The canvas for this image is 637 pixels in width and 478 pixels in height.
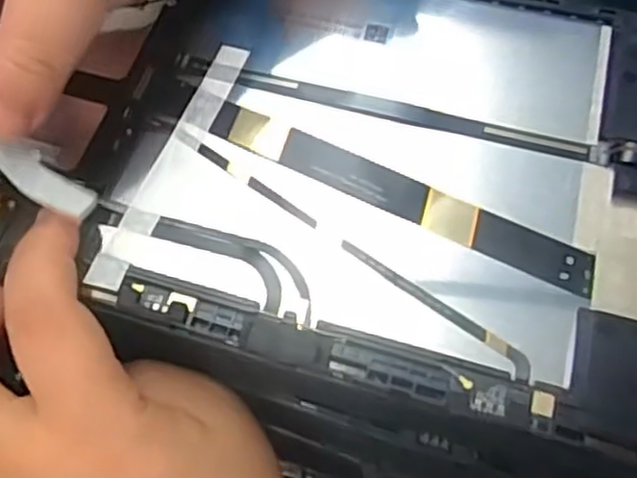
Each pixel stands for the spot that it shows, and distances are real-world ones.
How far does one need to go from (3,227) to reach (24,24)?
6.1 cm

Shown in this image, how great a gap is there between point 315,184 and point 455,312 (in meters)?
0.054

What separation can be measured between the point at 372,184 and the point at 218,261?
1.98 inches

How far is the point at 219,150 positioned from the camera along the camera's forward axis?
22.1cm

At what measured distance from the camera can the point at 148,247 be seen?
204 millimetres

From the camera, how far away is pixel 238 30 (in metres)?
0.256

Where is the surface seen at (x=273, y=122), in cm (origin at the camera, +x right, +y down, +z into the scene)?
(-1.4, -3.6, 22.5)

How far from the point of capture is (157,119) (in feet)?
0.742

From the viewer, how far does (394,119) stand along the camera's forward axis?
228 mm

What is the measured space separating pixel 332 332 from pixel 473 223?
0.173ft

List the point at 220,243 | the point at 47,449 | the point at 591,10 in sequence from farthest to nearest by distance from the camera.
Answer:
the point at 591,10
the point at 220,243
the point at 47,449

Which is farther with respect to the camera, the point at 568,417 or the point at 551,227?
the point at 551,227

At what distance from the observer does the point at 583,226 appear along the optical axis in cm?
21.0

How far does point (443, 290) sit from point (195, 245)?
0.069 meters

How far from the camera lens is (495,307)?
19.9 centimetres

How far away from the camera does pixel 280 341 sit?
0.621 feet

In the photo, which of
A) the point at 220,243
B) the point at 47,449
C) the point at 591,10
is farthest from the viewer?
the point at 591,10

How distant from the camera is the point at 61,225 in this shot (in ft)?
0.625

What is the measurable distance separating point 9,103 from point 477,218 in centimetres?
13.0

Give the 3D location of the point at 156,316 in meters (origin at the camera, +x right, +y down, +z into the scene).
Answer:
(-0.043, 0.020, 0.192)

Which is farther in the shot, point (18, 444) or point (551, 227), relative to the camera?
point (551, 227)

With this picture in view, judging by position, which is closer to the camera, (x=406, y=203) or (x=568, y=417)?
(x=568, y=417)

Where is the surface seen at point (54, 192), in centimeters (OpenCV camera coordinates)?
(-7.0, -1.2, 19.0)
